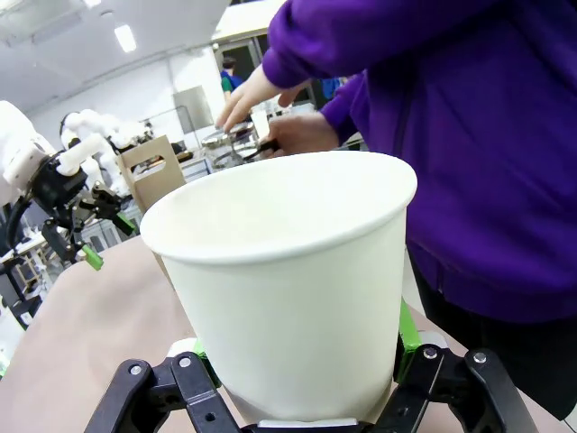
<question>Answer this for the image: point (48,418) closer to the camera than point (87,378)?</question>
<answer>Yes.</answer>
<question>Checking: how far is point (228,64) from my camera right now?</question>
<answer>158 inches.</answer>
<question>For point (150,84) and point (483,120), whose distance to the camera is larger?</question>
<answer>Point (150,84).</answer>
